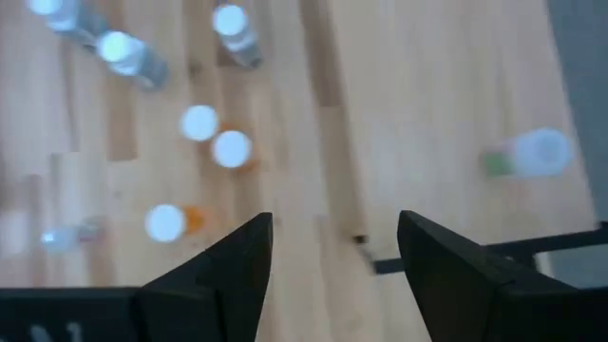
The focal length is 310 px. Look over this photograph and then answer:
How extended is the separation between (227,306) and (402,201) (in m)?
0.232

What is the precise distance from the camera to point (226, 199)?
434 millimetres

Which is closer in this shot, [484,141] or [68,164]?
[484,141]

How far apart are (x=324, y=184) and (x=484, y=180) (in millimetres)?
206

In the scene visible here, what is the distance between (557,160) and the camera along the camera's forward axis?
0.210 m

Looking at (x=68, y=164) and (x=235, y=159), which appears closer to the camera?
(x=235, y=159)

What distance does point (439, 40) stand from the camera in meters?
0.287

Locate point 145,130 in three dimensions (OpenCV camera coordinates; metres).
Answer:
(-0.238, -0.063, 0.451)

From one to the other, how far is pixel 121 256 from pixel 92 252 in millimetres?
43

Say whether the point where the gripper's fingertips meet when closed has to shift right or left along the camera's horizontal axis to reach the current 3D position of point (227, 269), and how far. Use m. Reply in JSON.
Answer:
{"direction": "left", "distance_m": 0.028}

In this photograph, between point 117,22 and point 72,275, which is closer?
point 72,275

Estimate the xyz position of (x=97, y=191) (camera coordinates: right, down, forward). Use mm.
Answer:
(-306, 25, 445)

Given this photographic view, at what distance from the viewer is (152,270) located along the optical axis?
1.411 ft

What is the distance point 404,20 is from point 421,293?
27.7 cm

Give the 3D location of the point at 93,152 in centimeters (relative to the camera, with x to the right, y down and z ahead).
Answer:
(-31.6, -3.2, 45.2)

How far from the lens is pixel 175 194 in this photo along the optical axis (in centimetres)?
43.9

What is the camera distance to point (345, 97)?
0.288 metres

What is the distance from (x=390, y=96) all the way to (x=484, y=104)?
0.084 m

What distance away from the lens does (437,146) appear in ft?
0.910

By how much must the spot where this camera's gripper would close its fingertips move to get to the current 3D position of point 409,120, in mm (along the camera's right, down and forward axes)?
(82, -67, 172)

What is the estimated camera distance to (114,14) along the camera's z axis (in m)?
0.472

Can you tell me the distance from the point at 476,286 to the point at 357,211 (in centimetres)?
36.0

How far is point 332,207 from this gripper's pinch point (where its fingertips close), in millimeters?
317

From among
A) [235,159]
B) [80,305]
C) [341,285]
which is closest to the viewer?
[80,305]

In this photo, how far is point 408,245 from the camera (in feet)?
0.317

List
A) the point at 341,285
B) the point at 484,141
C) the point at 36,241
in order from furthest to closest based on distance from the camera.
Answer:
the point at 36,241 > the point at 341,285 > the point at 484,141

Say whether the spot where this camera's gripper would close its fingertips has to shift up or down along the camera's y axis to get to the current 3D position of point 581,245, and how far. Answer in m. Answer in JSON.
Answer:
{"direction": "down", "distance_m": 0.043}
